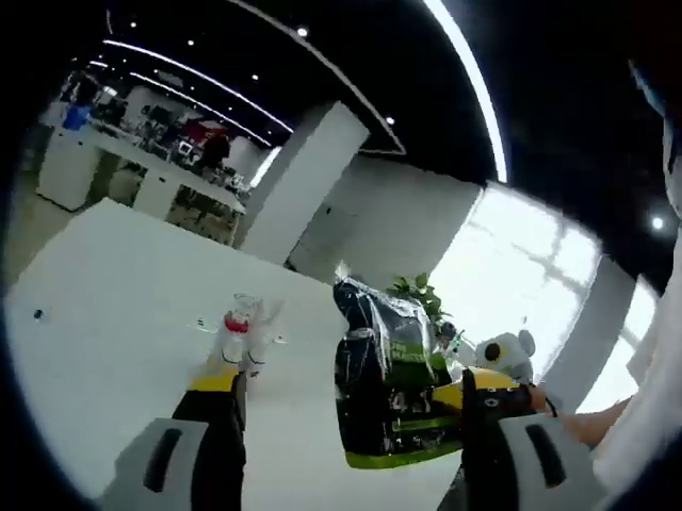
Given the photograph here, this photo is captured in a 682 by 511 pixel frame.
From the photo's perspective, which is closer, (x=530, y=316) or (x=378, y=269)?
(x=530, y=316)

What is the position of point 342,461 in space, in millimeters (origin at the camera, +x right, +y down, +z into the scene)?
(-16, 340, 293)

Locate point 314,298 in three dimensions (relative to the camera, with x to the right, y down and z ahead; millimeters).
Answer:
(-171, 133, 1036)

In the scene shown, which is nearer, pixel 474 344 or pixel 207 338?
pixel 207 338

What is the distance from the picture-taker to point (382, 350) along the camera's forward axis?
108 mm

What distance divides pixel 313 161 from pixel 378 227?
1224 mm

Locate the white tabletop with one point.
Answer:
[117,310]

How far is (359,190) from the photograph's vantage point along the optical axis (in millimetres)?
3402

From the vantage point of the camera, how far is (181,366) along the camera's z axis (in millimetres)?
270

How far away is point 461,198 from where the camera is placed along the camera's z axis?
7.989 ft

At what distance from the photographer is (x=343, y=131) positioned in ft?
8.136

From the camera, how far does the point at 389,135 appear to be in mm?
2752

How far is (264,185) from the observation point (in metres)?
2.571

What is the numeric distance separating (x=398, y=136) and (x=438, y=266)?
1895mm

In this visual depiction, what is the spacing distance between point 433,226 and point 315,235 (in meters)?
1.885

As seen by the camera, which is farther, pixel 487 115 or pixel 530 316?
pixel 530 316

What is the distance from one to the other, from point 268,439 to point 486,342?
0.347 m

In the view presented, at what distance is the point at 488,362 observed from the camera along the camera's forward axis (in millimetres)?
214
